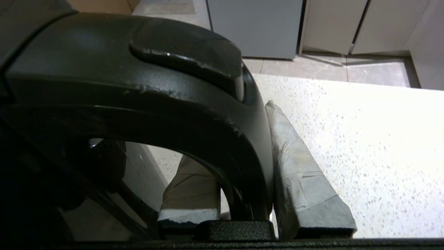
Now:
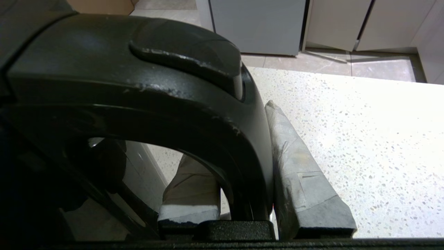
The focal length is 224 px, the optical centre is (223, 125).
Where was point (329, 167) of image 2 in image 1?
[327, 167]
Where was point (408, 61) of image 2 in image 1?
[402, 63]
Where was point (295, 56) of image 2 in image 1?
[292, 59]
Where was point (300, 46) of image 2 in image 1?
[297, 49]
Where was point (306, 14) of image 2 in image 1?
[302, 18]
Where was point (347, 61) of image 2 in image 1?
[343, 64]
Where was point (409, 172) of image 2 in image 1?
[399, 170]
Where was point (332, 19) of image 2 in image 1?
[328, 24]
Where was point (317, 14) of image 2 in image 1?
[313, 18]
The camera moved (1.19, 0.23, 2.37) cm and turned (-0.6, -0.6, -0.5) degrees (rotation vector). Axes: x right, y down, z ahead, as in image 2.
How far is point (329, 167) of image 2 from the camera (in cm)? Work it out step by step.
Match in image 1: (327, 167)
Lens distortion: small
Corrected for the turn = (327, 167) rotated by (0.6, 0.6, 0.5) degrees = (329, 166)
Shift in y = 166 - 167 = -1 px, too small to triangulate
Depth ≈ 27.8 cm
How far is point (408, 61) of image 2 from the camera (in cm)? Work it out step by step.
Match in image 1: (402, 63)
Lens distortion: small
Corrected for the turn = (402, 63) rotated by (0.6, 0.6, 0.5) degrees = (407, 62)
Shift in x = 407 - 408 = -1 px, too small to triangulate
Depth ≈ 140.2 cm
